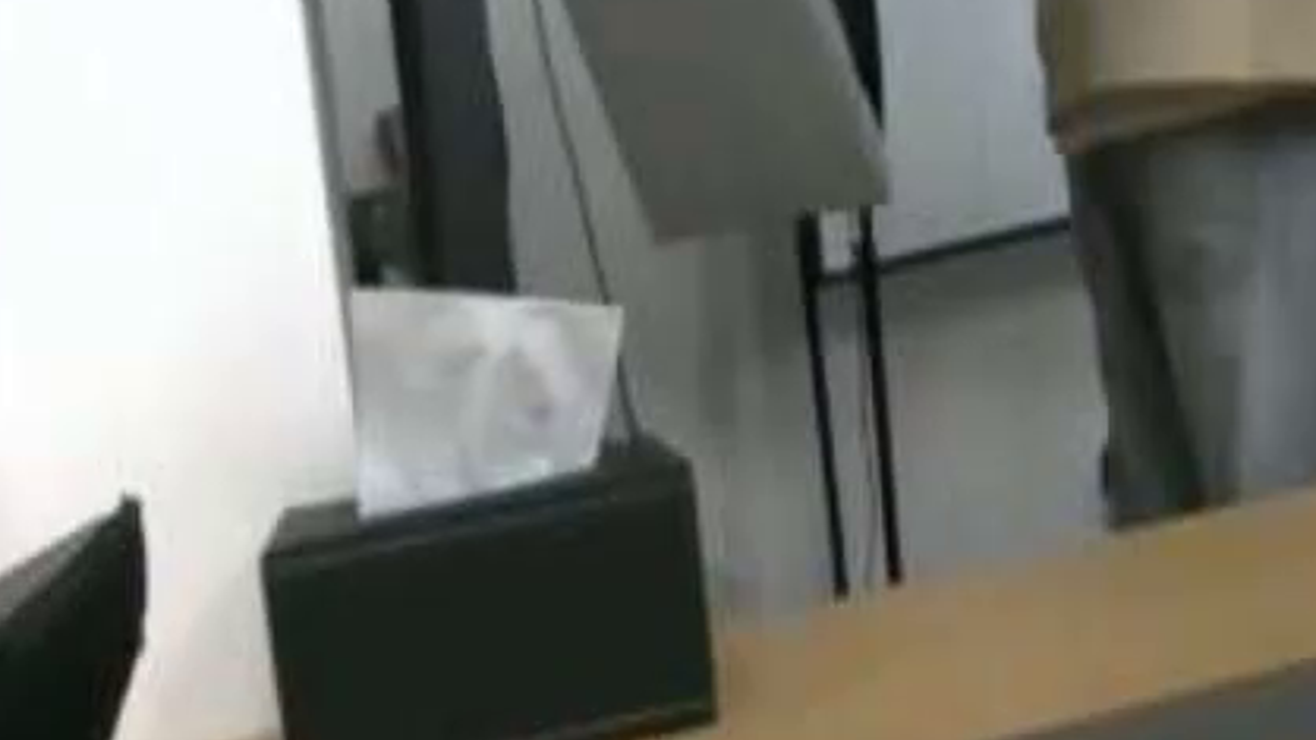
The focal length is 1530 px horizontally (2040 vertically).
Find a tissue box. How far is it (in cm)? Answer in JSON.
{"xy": [461, 640], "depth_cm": 69.5}
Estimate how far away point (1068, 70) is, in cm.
137.3
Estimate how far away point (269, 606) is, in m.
0.678
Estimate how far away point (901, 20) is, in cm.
281.3
